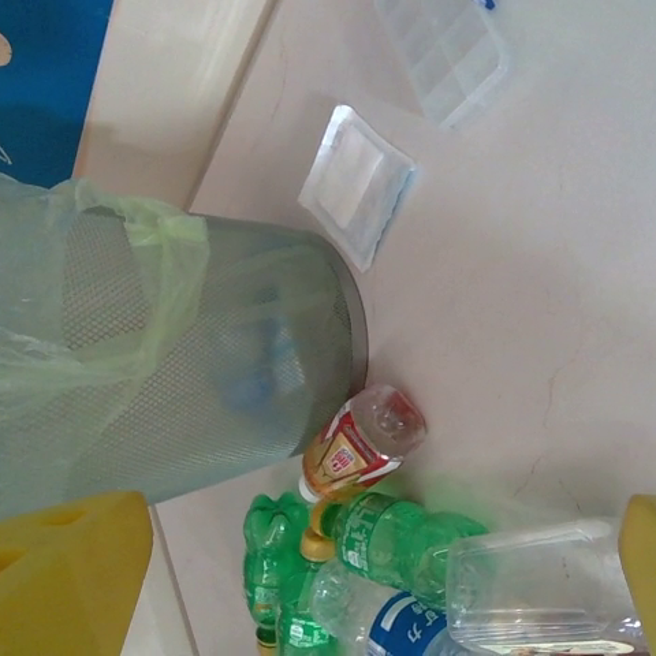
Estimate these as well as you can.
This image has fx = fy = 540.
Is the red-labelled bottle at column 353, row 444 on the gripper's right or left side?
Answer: left
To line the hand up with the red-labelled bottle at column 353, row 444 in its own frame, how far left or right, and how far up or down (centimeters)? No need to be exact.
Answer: left by 2 cm; down by 17 cm
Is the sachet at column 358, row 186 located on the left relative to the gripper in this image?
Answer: yes
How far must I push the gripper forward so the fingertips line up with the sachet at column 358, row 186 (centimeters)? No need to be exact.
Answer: 38 cm
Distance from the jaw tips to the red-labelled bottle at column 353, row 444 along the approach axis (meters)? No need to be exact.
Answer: 0.23 m
